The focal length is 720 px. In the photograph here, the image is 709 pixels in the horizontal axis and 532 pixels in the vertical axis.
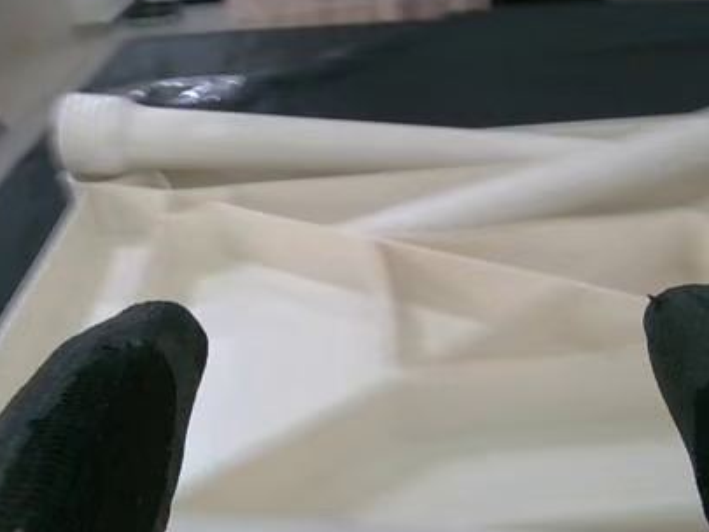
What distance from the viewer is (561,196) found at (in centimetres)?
33.1

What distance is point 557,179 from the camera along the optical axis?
0.340 metres

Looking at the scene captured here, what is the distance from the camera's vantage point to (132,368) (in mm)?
79

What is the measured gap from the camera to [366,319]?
0.299 metres

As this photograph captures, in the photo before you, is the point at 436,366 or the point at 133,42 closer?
the point at 436,366

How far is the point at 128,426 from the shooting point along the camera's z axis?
7.6cm

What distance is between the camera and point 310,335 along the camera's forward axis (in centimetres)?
30.5

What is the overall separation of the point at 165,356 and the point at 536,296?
8.48 inches

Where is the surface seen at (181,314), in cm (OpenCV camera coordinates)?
(-2.4, 0.7, 9.8)

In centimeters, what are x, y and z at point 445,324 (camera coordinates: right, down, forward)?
(3.7, 2.4, 28.5)

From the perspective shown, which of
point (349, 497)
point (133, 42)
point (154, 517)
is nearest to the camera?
point (154, 517)

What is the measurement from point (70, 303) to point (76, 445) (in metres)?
0.261

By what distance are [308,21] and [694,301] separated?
1.414 m

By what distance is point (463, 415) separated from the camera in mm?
235

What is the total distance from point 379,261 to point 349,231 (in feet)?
0.098

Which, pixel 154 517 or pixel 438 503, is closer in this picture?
pixel 154 517

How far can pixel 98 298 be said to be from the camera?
12.71 inches

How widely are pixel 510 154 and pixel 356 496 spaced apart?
21.8cm

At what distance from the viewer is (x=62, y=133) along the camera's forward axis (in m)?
0.367

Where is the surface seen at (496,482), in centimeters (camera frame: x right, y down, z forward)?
(4.5, 6.8, 22.5)

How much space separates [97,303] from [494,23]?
603 millimetres

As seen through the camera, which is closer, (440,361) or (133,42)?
(440,361)

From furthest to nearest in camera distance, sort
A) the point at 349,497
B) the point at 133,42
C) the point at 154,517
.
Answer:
1. the point at 133,42
2. the point at 349,497
3. the point at 154,517
